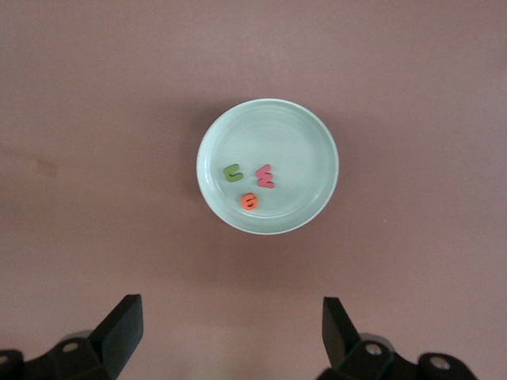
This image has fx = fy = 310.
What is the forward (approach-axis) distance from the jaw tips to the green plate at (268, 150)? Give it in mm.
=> about 291 mm
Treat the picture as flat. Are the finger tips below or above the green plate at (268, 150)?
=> below
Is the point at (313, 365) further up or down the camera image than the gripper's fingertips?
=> down
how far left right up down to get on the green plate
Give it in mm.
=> 32 mm right / 86 mm up
